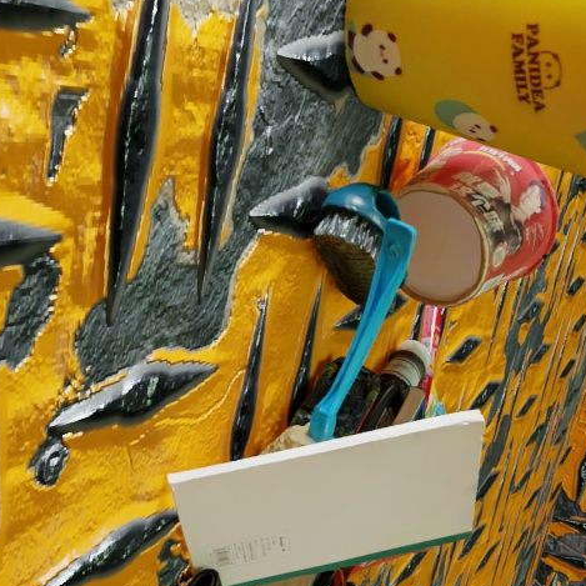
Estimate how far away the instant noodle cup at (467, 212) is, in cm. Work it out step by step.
Edges: (458, 138), (457, 304)
True size ≈ 14.4 cm
Size in the image = √((458 − 457)² + (304 − 138)²) = 166 px
Focal length ≈ 1150 px
Distance = focal length × true size / size in the image = 1150 × 14.4 / 166 = 99.8 cm
